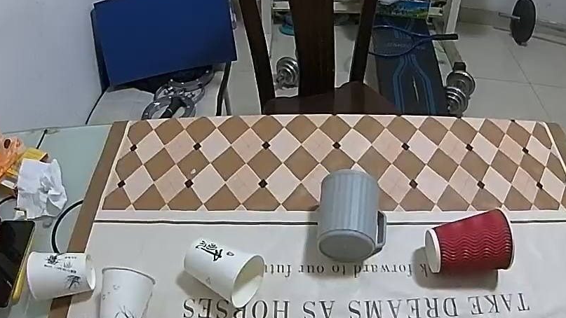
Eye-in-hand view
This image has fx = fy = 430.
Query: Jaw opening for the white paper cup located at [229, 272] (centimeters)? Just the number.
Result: 5.9
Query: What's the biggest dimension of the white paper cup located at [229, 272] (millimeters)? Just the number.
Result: 107
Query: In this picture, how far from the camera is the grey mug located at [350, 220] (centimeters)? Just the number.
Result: 54.3
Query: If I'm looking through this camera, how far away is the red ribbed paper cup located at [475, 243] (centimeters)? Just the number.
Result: 51.9
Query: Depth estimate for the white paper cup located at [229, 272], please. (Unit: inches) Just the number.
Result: 20.1
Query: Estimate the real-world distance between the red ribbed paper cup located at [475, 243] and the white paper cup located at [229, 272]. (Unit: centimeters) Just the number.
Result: 31.4
